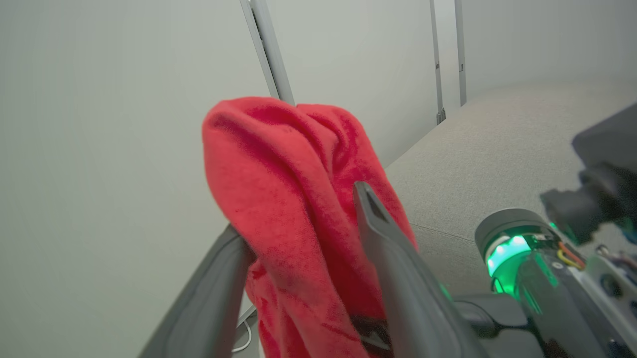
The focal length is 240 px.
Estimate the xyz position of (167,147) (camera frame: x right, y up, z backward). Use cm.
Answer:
(-32.9, 5.2, -52.1)

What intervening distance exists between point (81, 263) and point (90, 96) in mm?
314

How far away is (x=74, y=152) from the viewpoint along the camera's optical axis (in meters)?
0.416

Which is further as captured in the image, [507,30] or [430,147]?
[507,30]

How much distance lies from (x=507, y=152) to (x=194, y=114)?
71.0 centimetres

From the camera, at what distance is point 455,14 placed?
42.92 inches

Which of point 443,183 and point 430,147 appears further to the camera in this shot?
point 430,147

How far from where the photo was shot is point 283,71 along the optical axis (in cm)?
70.6

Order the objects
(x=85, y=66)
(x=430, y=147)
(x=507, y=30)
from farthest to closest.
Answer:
(x=507, y=30) → (x=430, y=147) → (x=85, y=66)

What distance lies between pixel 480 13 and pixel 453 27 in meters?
0.123

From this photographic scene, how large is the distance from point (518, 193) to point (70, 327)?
2.838 ft

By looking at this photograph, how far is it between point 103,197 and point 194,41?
377mm

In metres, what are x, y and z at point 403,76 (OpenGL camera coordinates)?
(0.393, 0.442, -1.121)

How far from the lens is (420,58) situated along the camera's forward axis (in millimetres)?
1194

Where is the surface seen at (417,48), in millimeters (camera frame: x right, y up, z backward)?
(479, 595, -1159)

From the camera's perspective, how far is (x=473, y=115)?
797 mm

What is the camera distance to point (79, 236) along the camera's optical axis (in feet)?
1.416

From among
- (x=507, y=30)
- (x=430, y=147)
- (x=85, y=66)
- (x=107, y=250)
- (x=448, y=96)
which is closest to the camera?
(x=85, y=66)

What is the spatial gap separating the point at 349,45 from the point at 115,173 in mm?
788

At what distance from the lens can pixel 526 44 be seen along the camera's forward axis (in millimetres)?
964

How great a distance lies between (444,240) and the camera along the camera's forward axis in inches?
16.49

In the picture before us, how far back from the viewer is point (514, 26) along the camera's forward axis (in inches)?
37.81

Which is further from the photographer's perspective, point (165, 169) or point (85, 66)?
point (165, 169)
